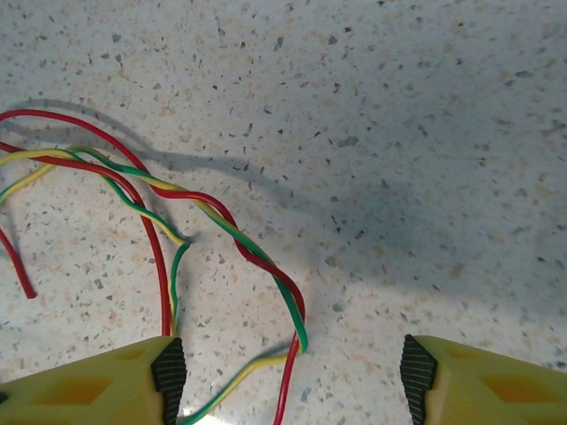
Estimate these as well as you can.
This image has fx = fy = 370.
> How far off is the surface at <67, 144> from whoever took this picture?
16.1 cm
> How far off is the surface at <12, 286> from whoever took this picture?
16.7 cm
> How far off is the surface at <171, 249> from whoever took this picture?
14.9 cm
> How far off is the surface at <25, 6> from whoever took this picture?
16.6 cm
